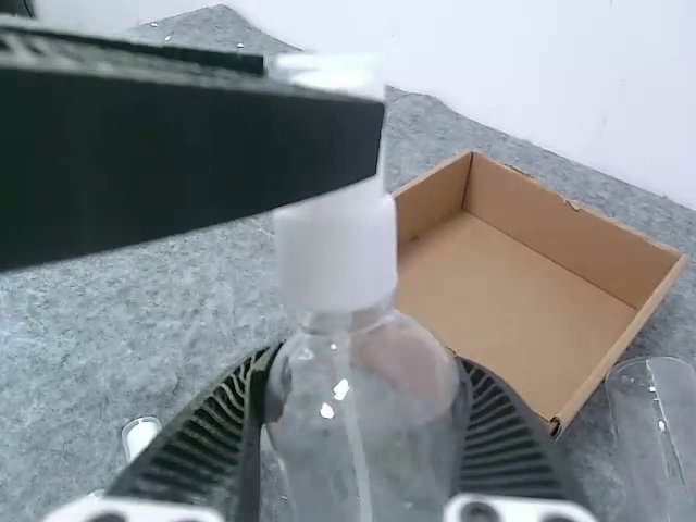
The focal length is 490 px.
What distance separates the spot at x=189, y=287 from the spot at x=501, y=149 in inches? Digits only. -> 14.4
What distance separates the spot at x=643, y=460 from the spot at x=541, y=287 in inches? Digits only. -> 5.8
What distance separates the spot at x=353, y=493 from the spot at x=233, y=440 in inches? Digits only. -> 1.1
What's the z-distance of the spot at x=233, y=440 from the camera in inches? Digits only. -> 3.7
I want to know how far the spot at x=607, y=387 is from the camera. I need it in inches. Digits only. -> 12.2
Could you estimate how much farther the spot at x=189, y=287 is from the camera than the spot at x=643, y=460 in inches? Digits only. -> 2.9
